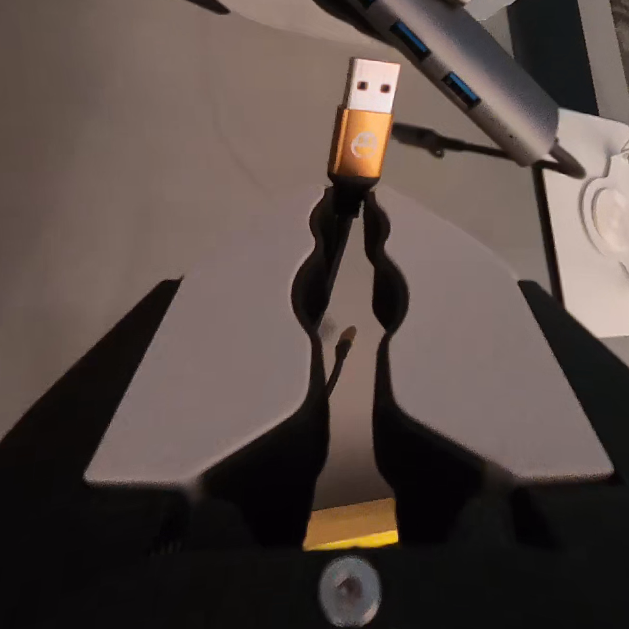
Q: distance between pixel x=444, y=490 and pixel x=241, y=247? In inches, please. A rough figure will do. -> Around 2 inches.
What's the range from the camera to pixel x=385, y=410? In inches, please. A rough figure will do. -> Around 3 inches.
What depth does the camera see pixel x=444, y=490 at? In inches, please. A rough figure will do. -> Around 3 inches.
Answer this for the image: pixel x=605, y=48 closer to the camera than pixel x=241, y=247? (yes/no) -> No.
Depth of pixel x=586, y=272 from the viewer? In inches, please. A rough figure will do. -> Around 19 inches.
What distance is there between pixel x=605, y=48 and pixel x=41, y=308? In inches, please. A rough figure will do. -> Around 24 inches.
How far is pixel x=306, y=21 from me, looking through this camera? In inches, please. A rough figure will do. -> Around 5 inches.
Report the depth value at pixel x=41, y=308. In inches, please. A rough figure will do. -> Around 12 inches.
